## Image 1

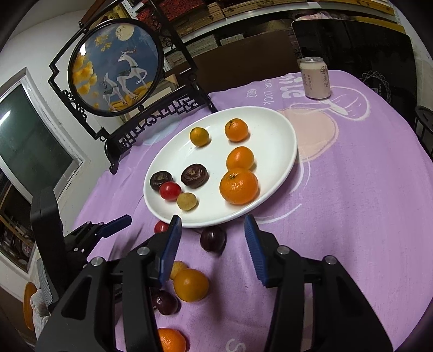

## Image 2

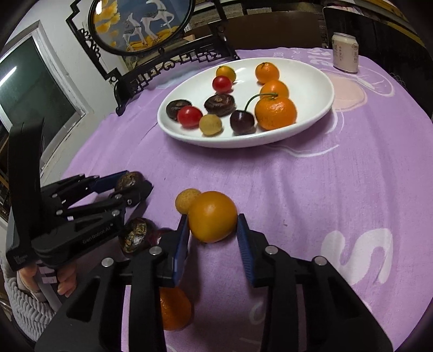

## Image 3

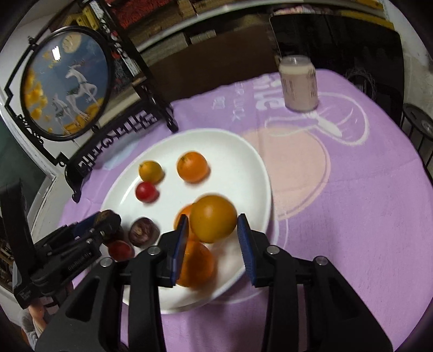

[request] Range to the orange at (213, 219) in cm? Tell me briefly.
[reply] The camera is 10.7 centimetres from the orange at (213, 219).
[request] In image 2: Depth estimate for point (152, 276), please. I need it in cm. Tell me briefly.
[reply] It's 6.0 centimetres away.
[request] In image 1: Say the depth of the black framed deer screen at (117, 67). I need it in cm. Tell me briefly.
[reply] About 33.1 centimetres from the camera.
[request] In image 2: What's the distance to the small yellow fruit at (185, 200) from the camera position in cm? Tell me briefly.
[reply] I'd say 13.5 centimetres.
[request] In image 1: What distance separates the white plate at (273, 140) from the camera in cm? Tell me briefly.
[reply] Roughly 24.6 centimetres.
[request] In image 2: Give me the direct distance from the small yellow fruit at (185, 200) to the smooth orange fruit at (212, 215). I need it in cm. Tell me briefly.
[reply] roughly 3.5 centimetres
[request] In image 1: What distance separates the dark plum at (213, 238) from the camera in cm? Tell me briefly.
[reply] The depth is 16.7 centimetres.
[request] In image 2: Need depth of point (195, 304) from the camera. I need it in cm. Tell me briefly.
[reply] It's about 9.9 centimetres away.
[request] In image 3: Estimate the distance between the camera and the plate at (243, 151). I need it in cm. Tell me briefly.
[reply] Depth: 19.5 centimetres.
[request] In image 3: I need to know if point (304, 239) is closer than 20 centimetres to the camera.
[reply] Yes
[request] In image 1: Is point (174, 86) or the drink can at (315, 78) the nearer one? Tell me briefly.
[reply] It looks like the drink can at (315, 78) is nearer.
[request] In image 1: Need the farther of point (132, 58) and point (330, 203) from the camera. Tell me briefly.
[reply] Point (132, 58), it's more distant.
